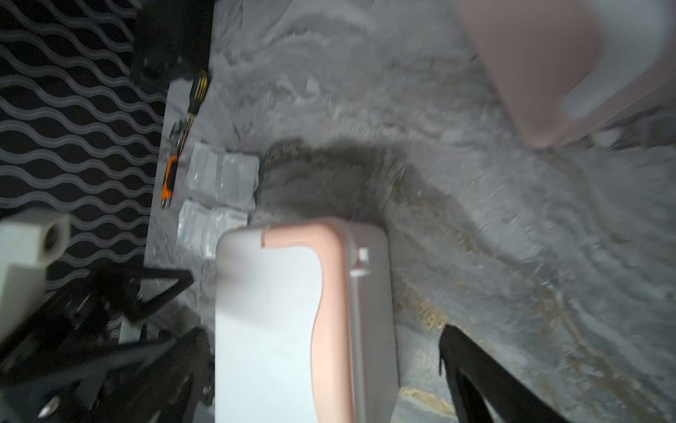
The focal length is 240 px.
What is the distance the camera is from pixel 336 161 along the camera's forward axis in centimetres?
36.1

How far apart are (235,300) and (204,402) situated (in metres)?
0.342

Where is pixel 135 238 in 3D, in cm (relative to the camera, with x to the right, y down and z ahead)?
(-53.0, 8.0, 65.0)

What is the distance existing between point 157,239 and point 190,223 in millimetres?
133

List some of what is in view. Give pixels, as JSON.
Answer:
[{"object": "pink kit", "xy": [549, 66]}]

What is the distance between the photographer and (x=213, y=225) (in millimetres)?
477

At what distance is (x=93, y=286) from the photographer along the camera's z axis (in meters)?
0.227

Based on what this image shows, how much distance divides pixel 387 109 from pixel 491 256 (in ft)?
0.705

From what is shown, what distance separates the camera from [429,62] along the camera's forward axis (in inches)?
12.16

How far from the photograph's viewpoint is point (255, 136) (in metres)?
0.444

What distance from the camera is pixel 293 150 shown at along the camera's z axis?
1.315 feet

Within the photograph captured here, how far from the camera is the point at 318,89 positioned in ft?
1.268

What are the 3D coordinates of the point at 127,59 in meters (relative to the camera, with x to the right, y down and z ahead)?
(-0.503, -0.345, 0.594)

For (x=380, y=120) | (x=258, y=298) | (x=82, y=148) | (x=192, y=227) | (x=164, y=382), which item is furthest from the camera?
(x=82, y=148)

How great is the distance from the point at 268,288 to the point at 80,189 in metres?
0.629

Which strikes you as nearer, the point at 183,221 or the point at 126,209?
the point at 183,221

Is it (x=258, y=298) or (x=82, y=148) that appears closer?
(x=258, y=298)

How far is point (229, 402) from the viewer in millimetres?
230
